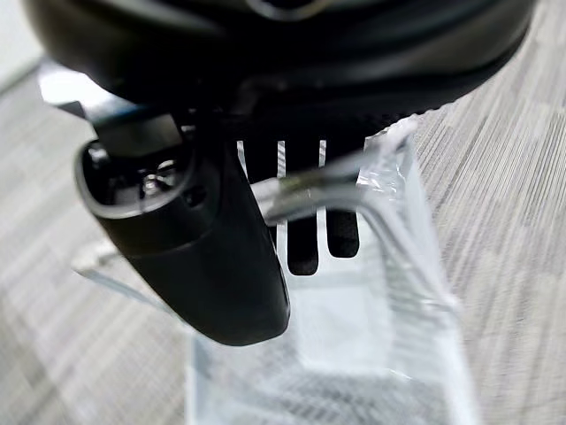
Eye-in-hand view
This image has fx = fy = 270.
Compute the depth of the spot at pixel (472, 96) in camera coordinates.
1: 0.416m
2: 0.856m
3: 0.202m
2: 0.856m
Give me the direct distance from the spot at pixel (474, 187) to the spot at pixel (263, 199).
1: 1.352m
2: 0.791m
2: 0.791m
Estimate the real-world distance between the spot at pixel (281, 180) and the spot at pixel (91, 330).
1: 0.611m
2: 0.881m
2: 0.881m
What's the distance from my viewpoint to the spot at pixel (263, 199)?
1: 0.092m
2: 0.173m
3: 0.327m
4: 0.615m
1: 0.092m
